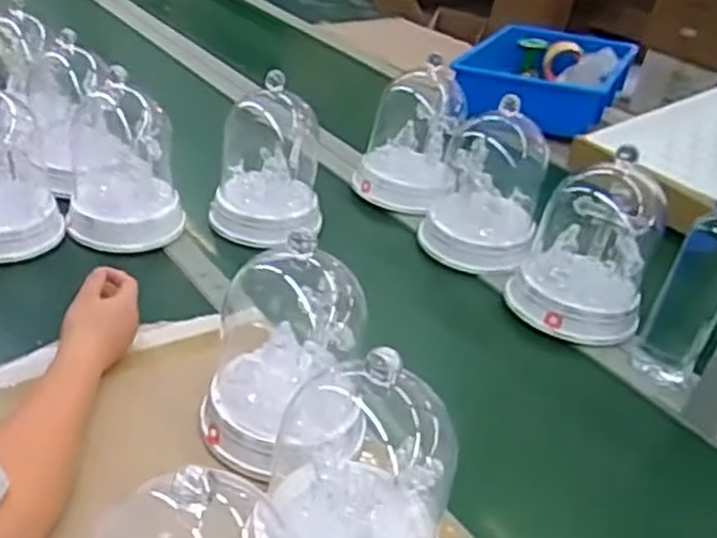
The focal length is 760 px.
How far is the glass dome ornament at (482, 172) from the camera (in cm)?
97.2
